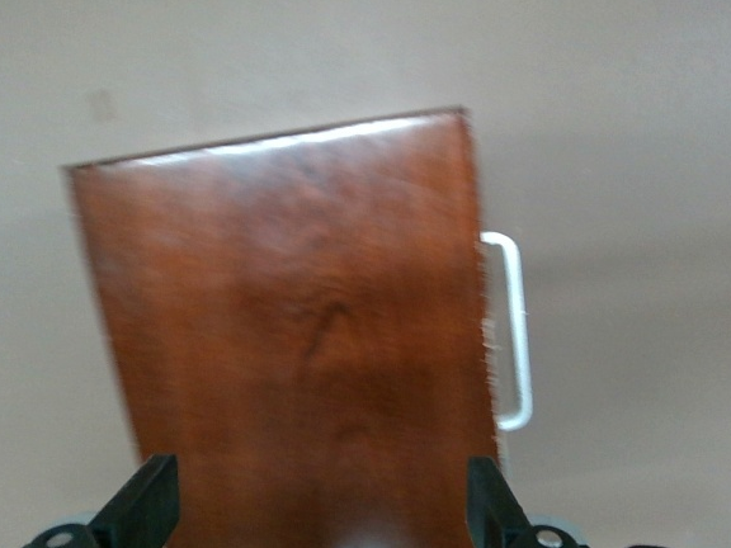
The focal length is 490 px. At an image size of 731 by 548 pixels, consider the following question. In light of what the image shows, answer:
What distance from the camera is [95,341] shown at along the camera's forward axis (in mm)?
537

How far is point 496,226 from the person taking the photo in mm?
538

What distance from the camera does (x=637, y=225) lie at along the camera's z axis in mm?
545

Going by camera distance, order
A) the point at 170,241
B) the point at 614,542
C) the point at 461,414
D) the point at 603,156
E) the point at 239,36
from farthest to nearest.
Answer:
the point at 614,542, the point at 603,156, the point at 239,36, the point at 461,414, the point at 170,241

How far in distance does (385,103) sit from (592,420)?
43.6cm

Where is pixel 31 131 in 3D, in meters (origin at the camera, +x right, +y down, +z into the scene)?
(-0.343, -0.147, 0.495)

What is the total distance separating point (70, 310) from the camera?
1.738 feet

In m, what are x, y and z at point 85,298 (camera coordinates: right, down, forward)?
(-0.307, 0.027, 0.529)

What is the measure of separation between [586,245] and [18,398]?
0.662m

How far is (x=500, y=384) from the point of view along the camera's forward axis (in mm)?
570

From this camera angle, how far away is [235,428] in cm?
34.1

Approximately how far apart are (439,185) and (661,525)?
0.574 m

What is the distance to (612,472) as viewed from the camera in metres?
0.598

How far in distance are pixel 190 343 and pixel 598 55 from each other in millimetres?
486

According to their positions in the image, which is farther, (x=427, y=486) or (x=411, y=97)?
(x=411, y=97)

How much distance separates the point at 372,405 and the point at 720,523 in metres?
0.562

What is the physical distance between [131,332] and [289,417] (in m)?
0.122

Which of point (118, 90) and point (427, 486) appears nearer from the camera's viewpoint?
point (427, 486)

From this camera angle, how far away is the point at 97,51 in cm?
48.5

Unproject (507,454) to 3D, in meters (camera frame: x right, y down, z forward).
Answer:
(0.169, 0.216, 0.586)

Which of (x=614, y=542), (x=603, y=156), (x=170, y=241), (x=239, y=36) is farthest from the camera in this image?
(x=614, y=542)

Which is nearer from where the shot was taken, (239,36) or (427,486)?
(427,486)

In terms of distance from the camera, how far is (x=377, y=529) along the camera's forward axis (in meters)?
0.364
